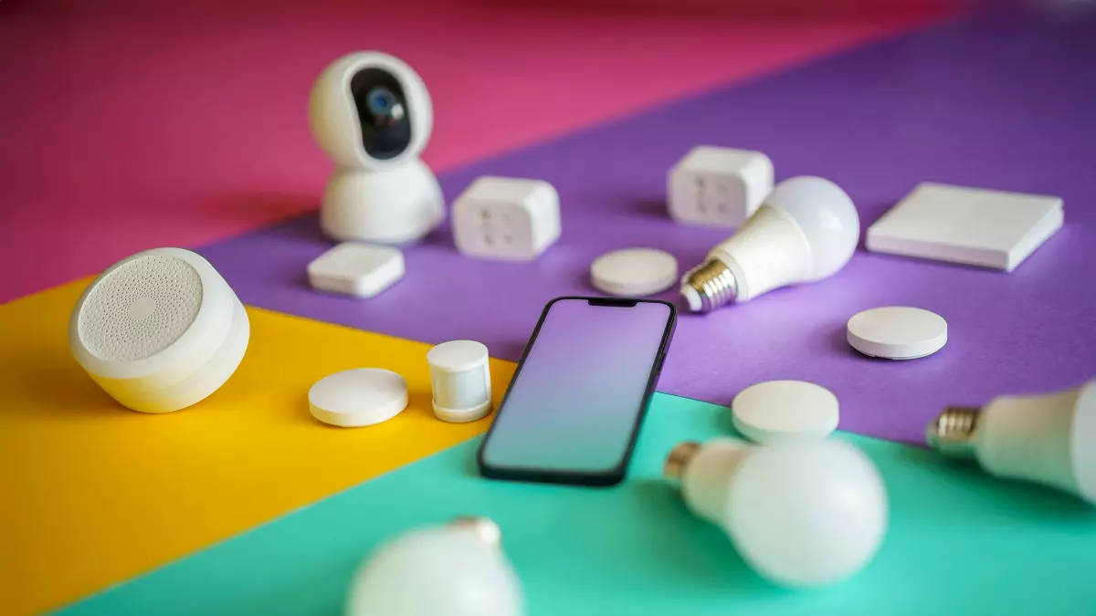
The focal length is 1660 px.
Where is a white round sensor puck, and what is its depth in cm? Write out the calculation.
Location: (358, 397)
Edges: (308, 402), (406, 391)
Apparent size = sqrt((406 - 308)^2 + (402 - 391)^2) = 99 px
Real size ≈ 4.9 cm
Distance = focal length * real size / apparent size = 1660 * 4.9 / 99 = 82.2 cm
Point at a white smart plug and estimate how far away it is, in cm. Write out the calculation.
Location: (718, 185)
Edges: (668, 198), (772, 172)
Apparent size = sqrt((772 - 668)^2 + (198 - 172)^2) = 107 px
Real size ≈ 6.5 cm
Distance = focal length * real size / apparent size = 1660 * 6.5 / 107 = 100.8 cm
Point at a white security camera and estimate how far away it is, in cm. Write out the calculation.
Location: (376, 151)
Edges: (361, 52), (389, 243)
Apparent size = sqrt((389 - 361)^2 + (243 - 52)^2) = 193 px
Real size ≈ 11.9 cm
Distance = focal length * real size / apparent size = 1660 * 11.9 / 193 = 102.4 cm
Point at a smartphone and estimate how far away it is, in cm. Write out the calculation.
Location: (580, 391)
Edges: (516, 479), (646, 299)
Apparent size = sqrt((646 - 516)^2 + (479 - 299)^2) = 222 px
Real size ≈ 10.7 cm
Distance = focal length * real size / apparent size = 1660 * 10.7 / 222 = 80.0 cm
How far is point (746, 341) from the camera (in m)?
0.871
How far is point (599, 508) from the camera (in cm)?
75.0
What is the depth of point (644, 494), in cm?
75.7
